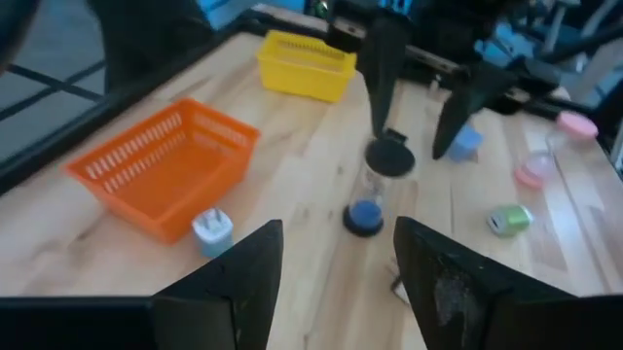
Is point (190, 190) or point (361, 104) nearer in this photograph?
point (190, 190)

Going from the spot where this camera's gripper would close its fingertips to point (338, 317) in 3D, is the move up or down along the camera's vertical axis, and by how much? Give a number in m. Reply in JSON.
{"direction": "down", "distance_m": 0.102}

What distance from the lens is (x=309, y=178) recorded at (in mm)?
388

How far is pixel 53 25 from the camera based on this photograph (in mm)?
2247

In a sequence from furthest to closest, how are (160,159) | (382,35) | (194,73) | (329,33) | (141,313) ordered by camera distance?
(194,73), (160,159), (329,33), (382,35), (141,313)

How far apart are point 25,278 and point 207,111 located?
223mm

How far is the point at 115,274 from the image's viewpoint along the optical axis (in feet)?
0.884

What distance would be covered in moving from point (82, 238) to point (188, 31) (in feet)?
1.415

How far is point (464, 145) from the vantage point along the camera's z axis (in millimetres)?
446

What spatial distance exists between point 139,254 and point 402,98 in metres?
0.475

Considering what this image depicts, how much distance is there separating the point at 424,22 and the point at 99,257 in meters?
0.337

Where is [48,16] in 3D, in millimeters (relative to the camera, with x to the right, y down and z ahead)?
(-1978, -1211, 2329)

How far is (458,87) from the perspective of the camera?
0.830 feet

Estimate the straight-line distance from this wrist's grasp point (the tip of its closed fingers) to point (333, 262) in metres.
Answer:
0.212

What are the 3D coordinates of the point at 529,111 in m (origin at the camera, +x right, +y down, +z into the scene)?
(0.415, -0.129, 0.602)

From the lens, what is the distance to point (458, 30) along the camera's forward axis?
238 mm

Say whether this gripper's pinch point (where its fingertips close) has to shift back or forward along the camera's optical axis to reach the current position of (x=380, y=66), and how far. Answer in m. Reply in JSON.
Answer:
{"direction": "forward", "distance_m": 0.123}

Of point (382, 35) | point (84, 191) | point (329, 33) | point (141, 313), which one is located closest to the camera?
point (141, 313)

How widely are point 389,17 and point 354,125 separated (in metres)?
0.254

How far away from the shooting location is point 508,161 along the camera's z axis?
0.479m

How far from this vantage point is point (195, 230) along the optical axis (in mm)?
273

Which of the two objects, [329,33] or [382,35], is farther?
[329,33]

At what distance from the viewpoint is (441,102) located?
0.581 m

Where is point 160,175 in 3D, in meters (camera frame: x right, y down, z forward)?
(-0.171, -0.003, 0.351)

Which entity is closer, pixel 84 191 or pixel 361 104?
pixel 84 191

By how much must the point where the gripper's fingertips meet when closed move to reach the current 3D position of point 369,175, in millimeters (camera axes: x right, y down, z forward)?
(40, -21, 172)

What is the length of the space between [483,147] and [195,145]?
43.0cm
